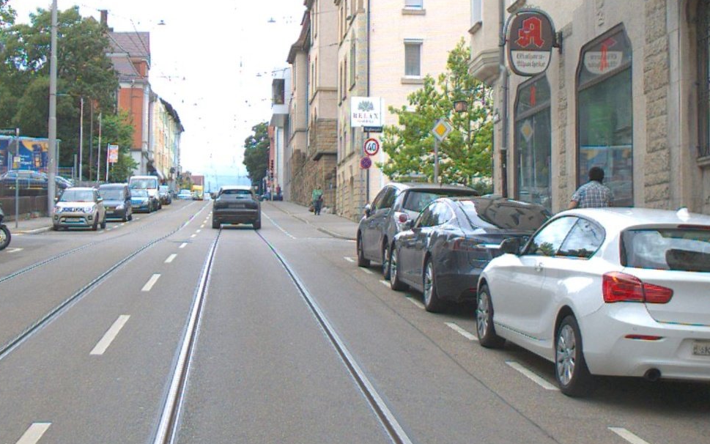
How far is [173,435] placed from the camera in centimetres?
726

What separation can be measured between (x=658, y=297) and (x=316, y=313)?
6.01 m

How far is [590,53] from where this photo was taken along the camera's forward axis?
73.0 ft

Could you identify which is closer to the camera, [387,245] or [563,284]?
[563,284]

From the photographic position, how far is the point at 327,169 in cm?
7735

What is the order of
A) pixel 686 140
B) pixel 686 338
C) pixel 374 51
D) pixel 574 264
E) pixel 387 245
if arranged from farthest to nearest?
pixel 374 51 → pixel 387 245 → pixel 686 140 → pixel 574 264 → pixel 686 338

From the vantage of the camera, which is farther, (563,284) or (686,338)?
(563,284)

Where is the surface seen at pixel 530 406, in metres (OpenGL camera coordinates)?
(1.24, -1.25, -8.62)

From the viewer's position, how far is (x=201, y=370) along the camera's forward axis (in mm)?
9653

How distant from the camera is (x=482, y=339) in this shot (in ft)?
40.6

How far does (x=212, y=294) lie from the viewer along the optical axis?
1596 cm

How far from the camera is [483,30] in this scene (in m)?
27.5

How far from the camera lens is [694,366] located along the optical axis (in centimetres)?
868

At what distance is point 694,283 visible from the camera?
8.77 meters

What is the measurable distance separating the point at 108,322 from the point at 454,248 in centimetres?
437

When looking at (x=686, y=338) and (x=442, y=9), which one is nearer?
(x=686, y=338)

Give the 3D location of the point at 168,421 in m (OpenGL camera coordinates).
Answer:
(-1.19, -1.22, -7.55)

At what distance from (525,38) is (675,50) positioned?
5477mm

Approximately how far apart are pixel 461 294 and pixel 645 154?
4.97 m

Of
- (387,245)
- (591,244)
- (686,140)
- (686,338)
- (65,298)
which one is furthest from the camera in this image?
(387,245)

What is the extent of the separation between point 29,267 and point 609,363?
13.6 metres

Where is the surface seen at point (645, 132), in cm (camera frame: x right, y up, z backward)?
(433, 128, -1811)

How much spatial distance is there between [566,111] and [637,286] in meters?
13.6
